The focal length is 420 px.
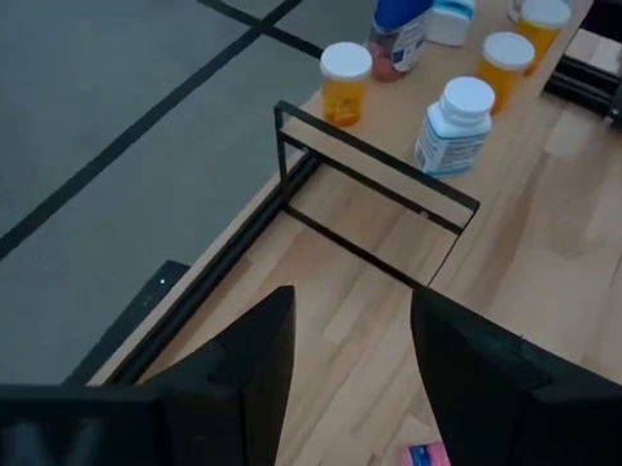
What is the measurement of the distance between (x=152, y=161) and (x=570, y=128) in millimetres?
1442

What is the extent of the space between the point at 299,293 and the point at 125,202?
1270 mm

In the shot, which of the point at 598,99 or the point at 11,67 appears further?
the point at 11,67

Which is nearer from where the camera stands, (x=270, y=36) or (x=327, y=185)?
(x=327, y=185)

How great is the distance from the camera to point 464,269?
50.1cm

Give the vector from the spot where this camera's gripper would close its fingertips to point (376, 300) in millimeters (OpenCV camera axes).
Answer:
(63, 58, 373)

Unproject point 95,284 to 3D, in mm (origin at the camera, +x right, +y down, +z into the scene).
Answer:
(-711, 169, 1394)

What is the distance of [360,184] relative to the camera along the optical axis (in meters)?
0.560

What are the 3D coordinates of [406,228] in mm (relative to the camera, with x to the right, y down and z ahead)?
(121, -6, 528)

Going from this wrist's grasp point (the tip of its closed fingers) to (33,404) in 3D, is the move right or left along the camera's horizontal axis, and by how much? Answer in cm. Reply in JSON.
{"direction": "left", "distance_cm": 3.5}

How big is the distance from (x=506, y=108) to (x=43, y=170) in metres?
1.714

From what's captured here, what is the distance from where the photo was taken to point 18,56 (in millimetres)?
1931

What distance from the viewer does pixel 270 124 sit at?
1.733 meters

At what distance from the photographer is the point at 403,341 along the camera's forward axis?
1.507 feet

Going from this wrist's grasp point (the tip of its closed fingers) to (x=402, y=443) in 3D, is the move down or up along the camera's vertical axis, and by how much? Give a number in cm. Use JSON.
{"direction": "down", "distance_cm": 18.9}

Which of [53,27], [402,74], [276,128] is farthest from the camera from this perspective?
[53,27]

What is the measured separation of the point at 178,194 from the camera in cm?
156.6

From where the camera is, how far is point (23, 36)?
1995 millimetres

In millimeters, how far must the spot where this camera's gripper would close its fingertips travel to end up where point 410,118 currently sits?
351

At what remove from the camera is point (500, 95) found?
40.3cm

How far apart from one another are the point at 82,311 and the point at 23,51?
1.369 metres

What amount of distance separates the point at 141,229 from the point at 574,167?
1333 mm

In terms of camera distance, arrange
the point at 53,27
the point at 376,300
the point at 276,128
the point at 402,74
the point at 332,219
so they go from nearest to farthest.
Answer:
1. the point at 276,128
2. the point at 402,74
3. the point at 376,300
4. the point at 332,219
5. the point at 53,27

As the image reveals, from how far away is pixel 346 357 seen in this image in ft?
1.479

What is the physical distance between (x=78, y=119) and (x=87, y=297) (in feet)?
2.649

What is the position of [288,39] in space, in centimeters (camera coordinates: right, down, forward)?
(-10.7, -92.4, 200.7)

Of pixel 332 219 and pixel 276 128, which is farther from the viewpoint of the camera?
pixel 332 219
